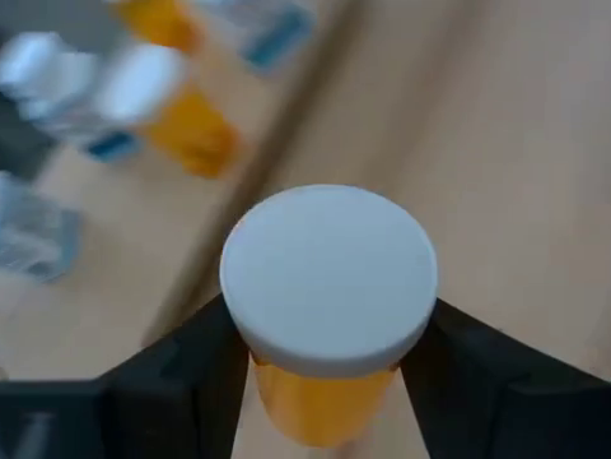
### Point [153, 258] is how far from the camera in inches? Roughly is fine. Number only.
9

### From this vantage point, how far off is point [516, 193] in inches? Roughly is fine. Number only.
8

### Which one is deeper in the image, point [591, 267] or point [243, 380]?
point [591, 267]

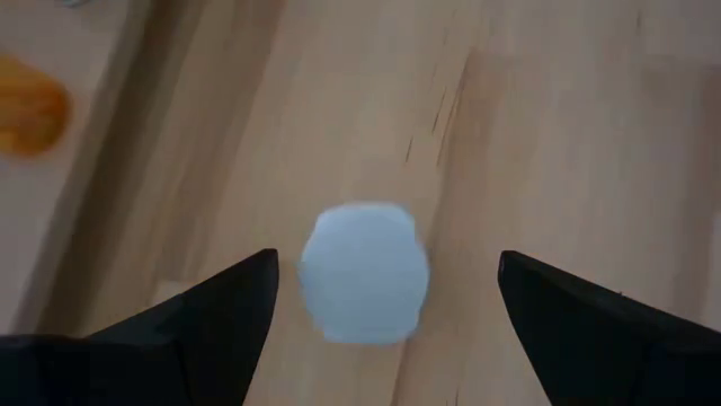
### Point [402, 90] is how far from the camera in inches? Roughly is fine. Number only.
8

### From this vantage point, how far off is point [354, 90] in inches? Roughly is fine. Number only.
8

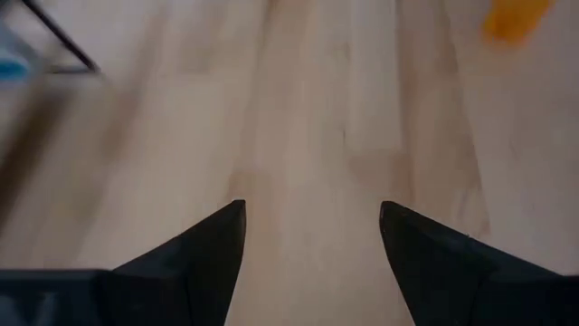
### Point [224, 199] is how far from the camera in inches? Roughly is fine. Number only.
9

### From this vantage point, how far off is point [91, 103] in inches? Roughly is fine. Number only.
12

